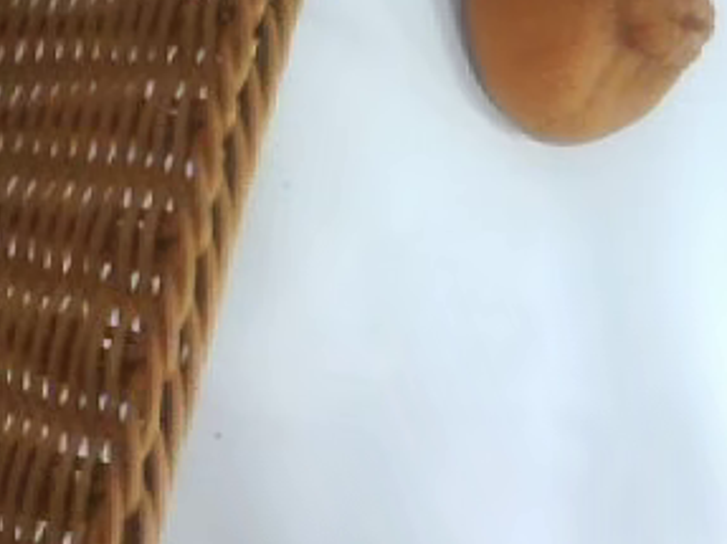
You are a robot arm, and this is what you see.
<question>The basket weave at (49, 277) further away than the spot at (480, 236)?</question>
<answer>no</answer>
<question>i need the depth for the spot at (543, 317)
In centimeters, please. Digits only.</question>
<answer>48.2</answer>
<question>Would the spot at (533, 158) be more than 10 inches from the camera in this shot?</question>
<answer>yes</answer>
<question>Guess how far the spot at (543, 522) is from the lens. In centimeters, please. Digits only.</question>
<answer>49.0</answer>
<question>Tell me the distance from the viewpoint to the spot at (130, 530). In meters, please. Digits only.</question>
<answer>0.233</answer>
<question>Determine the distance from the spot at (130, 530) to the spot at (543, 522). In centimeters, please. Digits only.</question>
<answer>28.3</answer>
